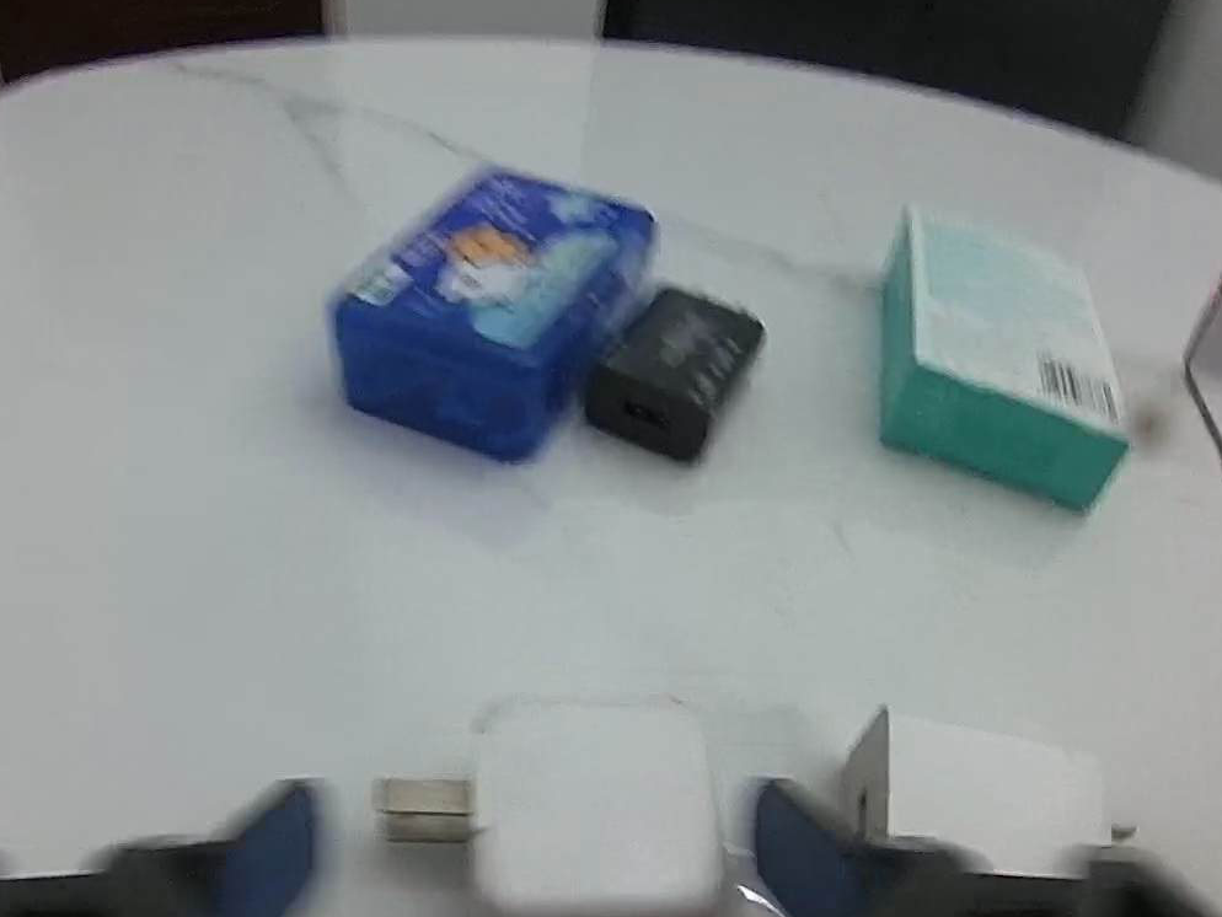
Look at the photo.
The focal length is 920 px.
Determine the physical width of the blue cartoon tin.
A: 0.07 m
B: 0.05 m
A: 0.07 m

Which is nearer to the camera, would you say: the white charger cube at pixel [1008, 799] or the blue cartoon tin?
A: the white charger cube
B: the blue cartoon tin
A: the white charger cube

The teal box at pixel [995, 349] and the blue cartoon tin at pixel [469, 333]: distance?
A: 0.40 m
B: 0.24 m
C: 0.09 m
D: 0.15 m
D: 0.15 m

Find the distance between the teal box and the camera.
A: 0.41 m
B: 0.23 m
B: 0.23 m

